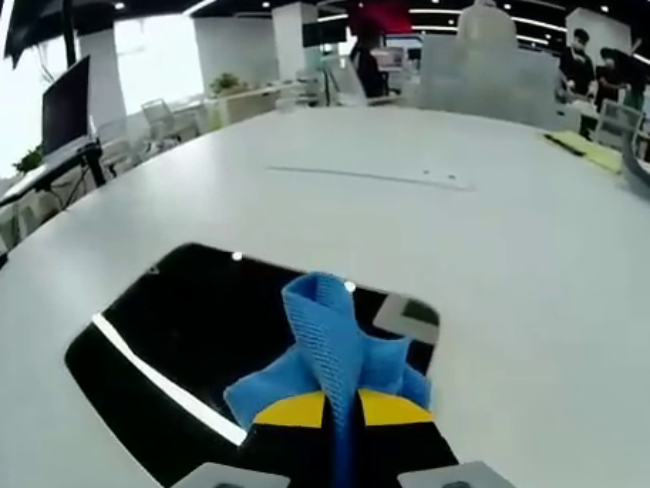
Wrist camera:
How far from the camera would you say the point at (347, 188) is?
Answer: 13.4 in.
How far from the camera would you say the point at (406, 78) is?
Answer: 92.9 in.
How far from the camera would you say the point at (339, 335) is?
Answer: 4.7 in.
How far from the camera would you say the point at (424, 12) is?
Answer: 194.5 in.
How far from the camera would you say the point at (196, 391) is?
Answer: 5.3 in.
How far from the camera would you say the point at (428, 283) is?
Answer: 7.6 in.
